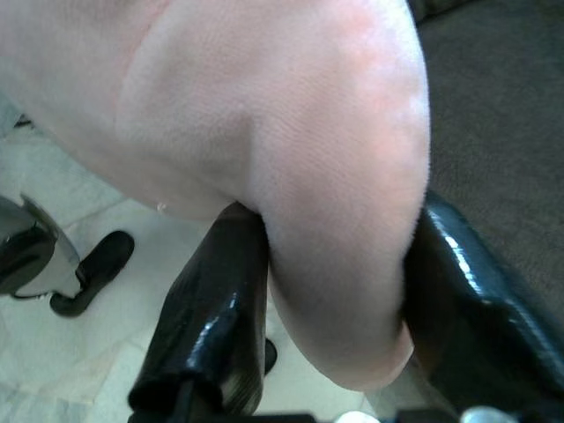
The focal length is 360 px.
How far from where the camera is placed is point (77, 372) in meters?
0.644

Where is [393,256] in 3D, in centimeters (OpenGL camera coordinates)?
(2.0, -0.9, -6.3)

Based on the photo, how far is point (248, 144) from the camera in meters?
0.065

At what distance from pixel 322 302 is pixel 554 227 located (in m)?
0.308

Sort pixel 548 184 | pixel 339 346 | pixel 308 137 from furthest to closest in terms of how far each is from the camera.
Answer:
1. pixel 548 184
2. pixel 339 346
3. pixel 308 137

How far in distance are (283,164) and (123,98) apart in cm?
4.2

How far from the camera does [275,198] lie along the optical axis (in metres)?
0.066

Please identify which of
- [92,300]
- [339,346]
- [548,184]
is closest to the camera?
[339,346]

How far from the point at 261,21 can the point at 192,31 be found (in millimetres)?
13

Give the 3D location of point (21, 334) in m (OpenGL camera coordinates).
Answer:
(-0.489, -0.245, -0.667)

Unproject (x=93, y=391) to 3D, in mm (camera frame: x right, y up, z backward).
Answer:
(-333, -334, -630)

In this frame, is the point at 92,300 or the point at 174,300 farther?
the point at 92,300

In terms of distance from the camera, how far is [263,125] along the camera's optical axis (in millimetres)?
62

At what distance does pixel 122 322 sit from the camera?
0.670 metres

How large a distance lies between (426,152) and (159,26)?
0.056 m

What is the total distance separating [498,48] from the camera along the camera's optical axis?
33.6 cm

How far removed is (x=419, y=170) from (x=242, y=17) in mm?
41

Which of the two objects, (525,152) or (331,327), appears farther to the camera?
(525,152)

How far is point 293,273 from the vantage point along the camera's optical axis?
71mm

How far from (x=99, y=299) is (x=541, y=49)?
2.515 feet

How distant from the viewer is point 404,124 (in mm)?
60

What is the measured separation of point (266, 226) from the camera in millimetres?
70

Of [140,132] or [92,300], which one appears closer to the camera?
[140,132]
